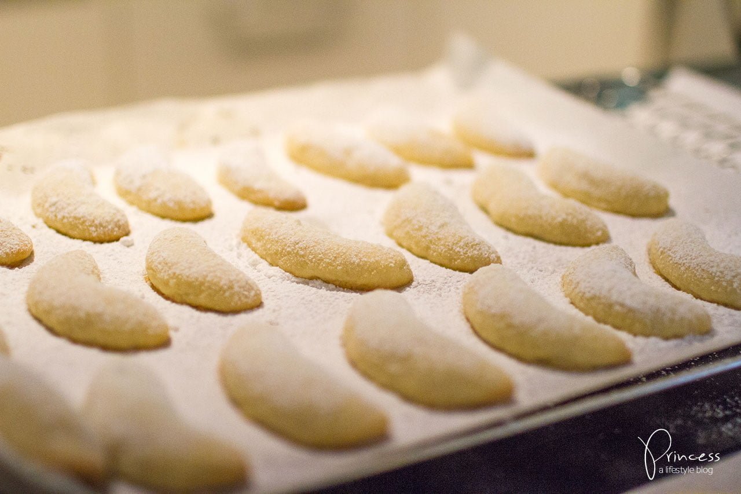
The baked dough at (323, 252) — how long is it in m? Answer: 0.061
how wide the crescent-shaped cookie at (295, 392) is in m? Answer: 0.022
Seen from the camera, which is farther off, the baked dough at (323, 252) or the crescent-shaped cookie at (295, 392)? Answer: baked dough
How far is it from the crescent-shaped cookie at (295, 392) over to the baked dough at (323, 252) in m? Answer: 0.079
